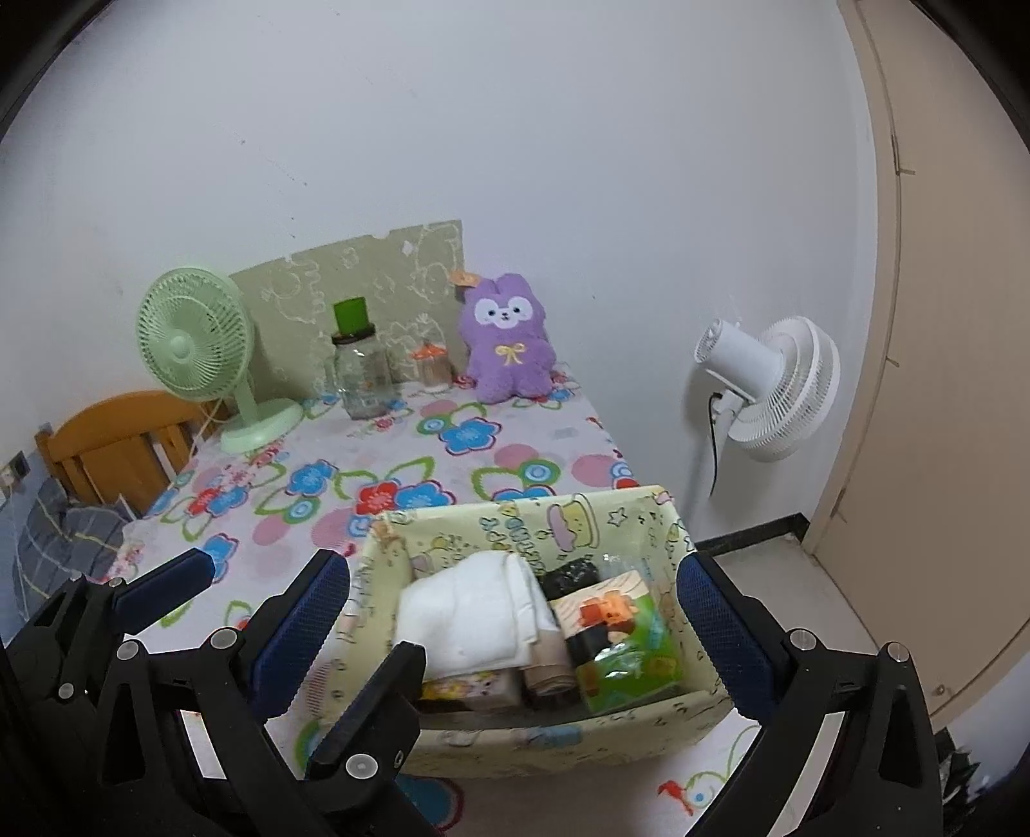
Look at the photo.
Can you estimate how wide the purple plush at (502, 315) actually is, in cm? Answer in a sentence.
The purple plush at (502, 315) measures 12.2 centimetres across.
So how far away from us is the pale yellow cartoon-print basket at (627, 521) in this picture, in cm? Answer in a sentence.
The pale yellow cartoon-print basket at (627, 521) is at a depth of 26.0 centimetres.
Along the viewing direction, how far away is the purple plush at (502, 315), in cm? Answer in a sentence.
In this image, the depth of the purple plush at (502, 315) is roughly 59.7 centimetres.
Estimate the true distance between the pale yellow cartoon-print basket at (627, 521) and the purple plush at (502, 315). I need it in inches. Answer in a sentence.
The distance from the pale yellow cartoon-print basket at (627, 521) to the purple plush at (502, 315) is 17.0 inches.
